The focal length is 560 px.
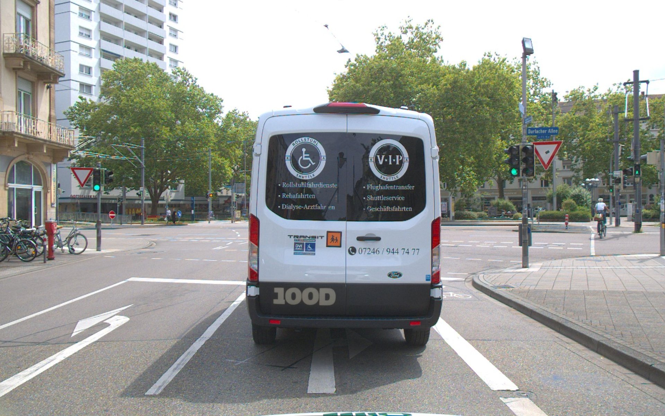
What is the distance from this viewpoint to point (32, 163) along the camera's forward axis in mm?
28242

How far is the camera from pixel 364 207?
532 centimetres

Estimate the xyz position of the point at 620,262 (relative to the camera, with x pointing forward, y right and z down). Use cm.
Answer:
(1533, 774, 151)

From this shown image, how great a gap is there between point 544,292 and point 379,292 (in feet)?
18.3

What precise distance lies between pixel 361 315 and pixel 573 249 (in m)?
16.7

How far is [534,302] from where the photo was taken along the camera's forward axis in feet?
28.4

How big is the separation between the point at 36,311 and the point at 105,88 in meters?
73.4

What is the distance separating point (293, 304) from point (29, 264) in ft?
46.7

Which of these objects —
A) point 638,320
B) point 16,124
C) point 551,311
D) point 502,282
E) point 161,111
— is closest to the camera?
point 638,320

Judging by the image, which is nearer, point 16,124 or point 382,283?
point 382,283

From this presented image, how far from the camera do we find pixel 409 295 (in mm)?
5245

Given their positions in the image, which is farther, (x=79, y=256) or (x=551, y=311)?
(x=79, y=256)

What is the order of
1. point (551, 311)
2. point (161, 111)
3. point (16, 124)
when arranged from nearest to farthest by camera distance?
1. point (551, 311)
2. point (16, 124)
3. point (161, 111)

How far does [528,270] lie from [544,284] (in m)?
3.24

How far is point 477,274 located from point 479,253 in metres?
6.74

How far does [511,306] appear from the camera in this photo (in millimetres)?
8948

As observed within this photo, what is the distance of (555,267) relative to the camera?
1434cm

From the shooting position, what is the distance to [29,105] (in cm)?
2840

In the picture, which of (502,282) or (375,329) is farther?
(502,282)

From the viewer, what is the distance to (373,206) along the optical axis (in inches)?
210

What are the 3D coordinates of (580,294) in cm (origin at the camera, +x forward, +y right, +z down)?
(922, 399, 142)

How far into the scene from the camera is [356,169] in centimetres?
531

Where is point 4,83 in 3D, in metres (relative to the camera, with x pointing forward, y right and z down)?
(25.54, -15.23, -5.29)
